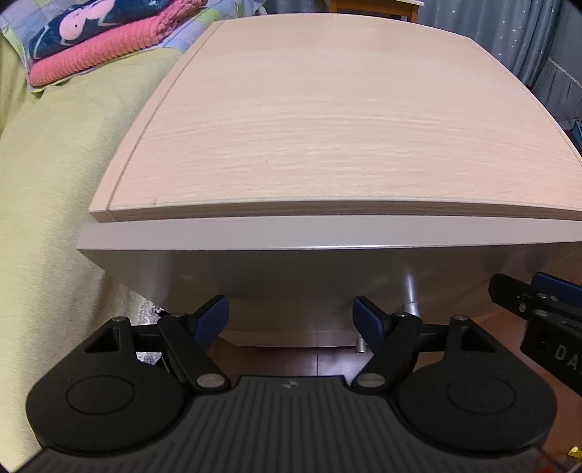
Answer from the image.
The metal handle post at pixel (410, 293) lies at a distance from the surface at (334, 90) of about 0.144 meters.
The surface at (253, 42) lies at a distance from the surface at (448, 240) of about 0.273 meters.
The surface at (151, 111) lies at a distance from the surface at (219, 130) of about 0.077 meters.
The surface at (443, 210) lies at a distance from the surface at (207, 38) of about 0.327 meters.
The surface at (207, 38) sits 0.252 meters from the camera.
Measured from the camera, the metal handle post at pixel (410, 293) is 0.140 meters away.
